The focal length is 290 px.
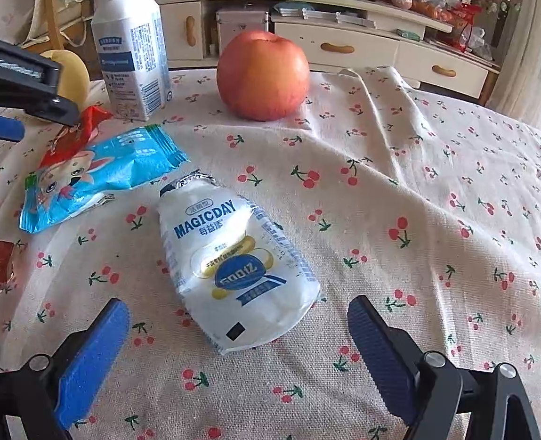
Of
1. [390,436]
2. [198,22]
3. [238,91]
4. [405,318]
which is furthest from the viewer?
[198,22]

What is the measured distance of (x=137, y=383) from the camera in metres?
0.102

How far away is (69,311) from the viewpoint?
0.390ft

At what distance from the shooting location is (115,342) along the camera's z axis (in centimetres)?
9.0

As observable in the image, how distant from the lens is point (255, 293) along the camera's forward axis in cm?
11.3

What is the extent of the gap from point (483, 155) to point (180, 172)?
10.73 inches

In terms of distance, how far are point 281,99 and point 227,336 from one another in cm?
17.0

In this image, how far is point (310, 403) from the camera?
0.334ft

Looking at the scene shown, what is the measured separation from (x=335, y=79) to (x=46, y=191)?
11.20 inches

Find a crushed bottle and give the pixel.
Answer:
(239, 272)

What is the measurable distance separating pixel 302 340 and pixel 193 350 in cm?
4.8

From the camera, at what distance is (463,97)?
120.2 centimetres

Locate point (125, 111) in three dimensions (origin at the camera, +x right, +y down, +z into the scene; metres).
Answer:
(-0.128, -0.098, 0.223)

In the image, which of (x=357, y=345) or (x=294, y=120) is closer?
(x=357, y=345)

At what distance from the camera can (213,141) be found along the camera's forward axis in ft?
0.639

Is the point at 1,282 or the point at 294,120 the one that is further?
the point at 294,120

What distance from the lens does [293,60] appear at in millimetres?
194

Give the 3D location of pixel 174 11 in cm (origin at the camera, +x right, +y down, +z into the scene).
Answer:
(-38.5, -90.1, 95.6)

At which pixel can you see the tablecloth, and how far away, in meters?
(450, 202), 0.178 meters
